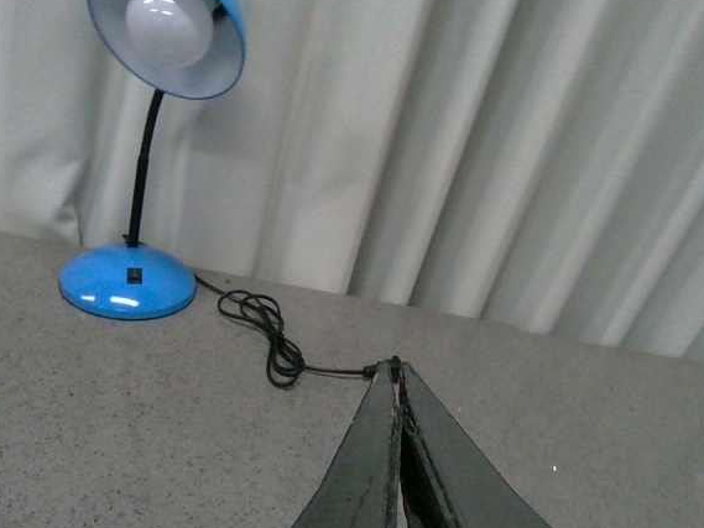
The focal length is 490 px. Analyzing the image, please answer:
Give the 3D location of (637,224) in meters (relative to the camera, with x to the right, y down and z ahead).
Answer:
(0.403, -0.056, 0.698)

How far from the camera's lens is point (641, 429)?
572 millimetres

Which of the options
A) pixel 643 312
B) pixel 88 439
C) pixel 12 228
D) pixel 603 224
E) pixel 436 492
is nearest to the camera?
pixel 436 492

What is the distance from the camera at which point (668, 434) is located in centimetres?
58.0

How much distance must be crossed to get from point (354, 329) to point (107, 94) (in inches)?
15.42

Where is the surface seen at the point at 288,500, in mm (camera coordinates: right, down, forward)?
(-46, 171, 354)

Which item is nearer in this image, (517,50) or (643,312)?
(517,50)

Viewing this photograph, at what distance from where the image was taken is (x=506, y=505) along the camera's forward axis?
66 mm

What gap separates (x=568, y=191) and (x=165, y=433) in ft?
1.89

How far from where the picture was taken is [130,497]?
0.32m

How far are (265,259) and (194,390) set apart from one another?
0.26 meters

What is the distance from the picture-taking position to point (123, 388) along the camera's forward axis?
40.6cm

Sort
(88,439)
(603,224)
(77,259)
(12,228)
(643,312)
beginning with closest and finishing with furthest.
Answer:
(88,439), (77,259), (12,228), (603,224), (643,312)

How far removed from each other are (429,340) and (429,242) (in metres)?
0.15

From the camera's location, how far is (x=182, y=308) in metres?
0.54

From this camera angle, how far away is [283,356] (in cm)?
50.0

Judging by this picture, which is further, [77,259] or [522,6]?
[522,6]

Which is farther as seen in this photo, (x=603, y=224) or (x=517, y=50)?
(x=603, y=224)

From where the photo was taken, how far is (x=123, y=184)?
57.4 cm

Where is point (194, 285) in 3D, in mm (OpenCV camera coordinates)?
(-182, 24, 565)

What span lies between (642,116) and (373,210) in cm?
35.2

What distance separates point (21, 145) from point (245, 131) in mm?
241

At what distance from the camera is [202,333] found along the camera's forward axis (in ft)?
1.66
